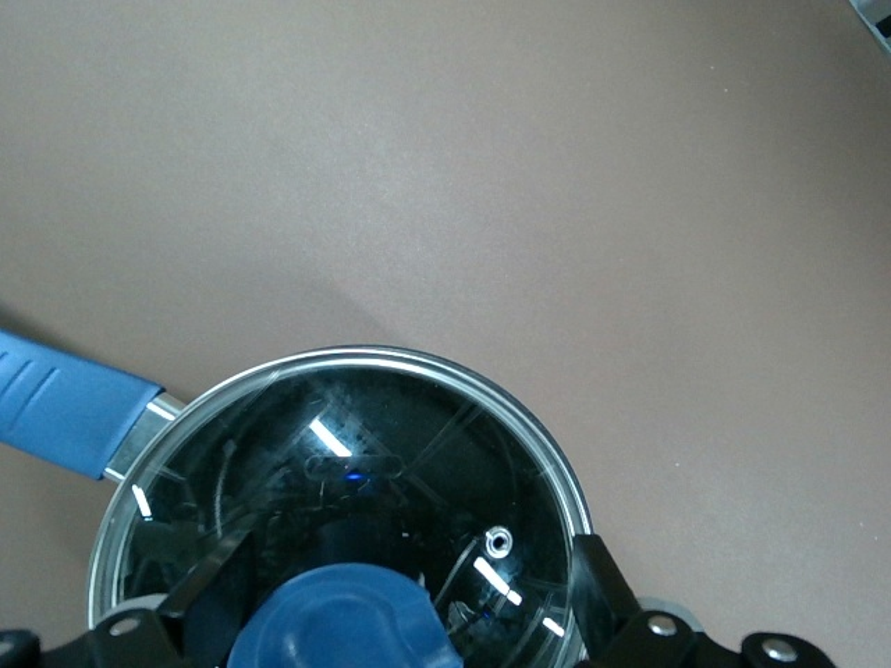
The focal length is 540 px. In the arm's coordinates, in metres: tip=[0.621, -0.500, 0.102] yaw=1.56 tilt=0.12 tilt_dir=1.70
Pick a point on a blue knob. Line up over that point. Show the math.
Blue knob: at (348, 619)
Going straight down, the gripper lands at: (415, 544)
Gap right in the image ≈ -0.019 m
Gap up in the image ≈ -0.007 m
Image right, in the arm's axes = (cos(yaw), sin(yaw)) = (cos(1.56), sin(1.56)) = (0.011, 1.000)
Image up, in the arm's axes = (-sin(yaw), cos(yaw)) = (-1.000, 0.011)
Move = gap right * image right + gap up * image up = -0.019 * (0.011, 1.000) + (-0.007) * (-1.000, 0.011) = (0.007, -0.019) m
New position = tip + move = (0.621, -0.500) + (0.007, -0.019) = (0.628, -0.519) m
Length of the move = sqrt(0.007^2 + (-0.019)^2) = 0.02025 m
Lined up already (within 0.02 m)? 0.02025 >= 0.02, so no
